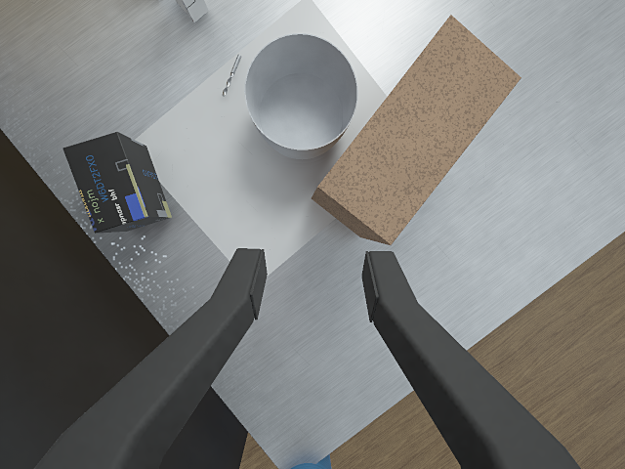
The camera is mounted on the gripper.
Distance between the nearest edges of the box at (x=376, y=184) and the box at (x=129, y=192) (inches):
8.3
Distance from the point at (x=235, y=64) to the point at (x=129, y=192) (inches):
9.2
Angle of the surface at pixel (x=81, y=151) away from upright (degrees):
90
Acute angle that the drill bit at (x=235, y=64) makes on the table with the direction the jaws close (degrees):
68
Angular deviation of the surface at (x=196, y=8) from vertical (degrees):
0
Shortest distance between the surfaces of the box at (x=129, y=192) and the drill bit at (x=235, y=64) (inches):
5.3
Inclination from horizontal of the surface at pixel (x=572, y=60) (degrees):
0
